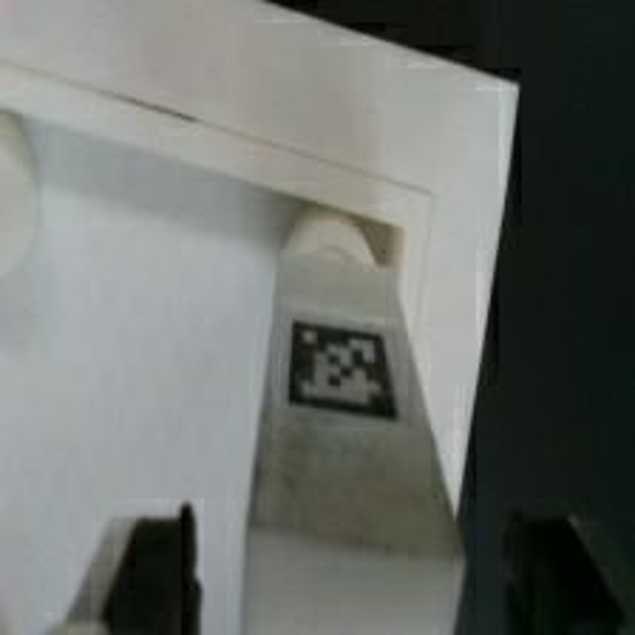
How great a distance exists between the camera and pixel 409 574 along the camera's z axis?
0.06m

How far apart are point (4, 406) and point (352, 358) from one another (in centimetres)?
13.7

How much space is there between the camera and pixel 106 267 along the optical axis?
0.15m

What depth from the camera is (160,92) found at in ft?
0.39

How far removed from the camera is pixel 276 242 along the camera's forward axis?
0.502ft

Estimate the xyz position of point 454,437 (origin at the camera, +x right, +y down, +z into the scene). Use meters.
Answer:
(0.040, 0.022, 0.136)

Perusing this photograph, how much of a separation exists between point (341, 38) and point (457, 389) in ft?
0.22

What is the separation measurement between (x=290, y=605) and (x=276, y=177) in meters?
0.08

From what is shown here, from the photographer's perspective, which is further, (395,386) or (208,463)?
(208,463)

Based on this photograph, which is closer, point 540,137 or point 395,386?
point 395,386

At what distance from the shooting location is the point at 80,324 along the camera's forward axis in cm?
15.5

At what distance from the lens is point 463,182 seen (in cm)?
12.5

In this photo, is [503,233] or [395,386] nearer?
[395,386]

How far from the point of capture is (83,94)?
119 mm

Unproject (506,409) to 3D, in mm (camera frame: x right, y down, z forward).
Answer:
(68, 20, 166)

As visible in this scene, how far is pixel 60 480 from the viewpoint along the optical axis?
16.3 cm

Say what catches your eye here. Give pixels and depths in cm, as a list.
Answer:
- tray [171, 270]: 15.3 cm

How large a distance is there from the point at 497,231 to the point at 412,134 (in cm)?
2.9
